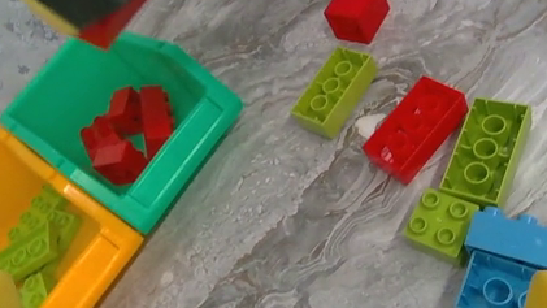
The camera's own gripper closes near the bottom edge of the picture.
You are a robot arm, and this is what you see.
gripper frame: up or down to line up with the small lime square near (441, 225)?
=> Down
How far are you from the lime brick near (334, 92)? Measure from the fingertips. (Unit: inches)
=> 10.8 inches
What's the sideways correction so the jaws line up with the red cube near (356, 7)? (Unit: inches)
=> Right: 2.6 inches
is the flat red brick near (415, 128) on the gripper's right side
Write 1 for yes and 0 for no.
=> 1
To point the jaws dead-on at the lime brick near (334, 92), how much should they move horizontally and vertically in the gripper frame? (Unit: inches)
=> Right: 1.8 inches, down: 2.9 inches
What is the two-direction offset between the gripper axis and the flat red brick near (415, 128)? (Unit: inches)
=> Right: 3.6 inches, down: 3.0 inches
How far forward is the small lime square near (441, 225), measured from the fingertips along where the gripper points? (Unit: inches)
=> 6.1 inches
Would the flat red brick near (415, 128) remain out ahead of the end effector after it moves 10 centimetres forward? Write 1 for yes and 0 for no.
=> 1
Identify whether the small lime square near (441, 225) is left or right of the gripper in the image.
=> Right
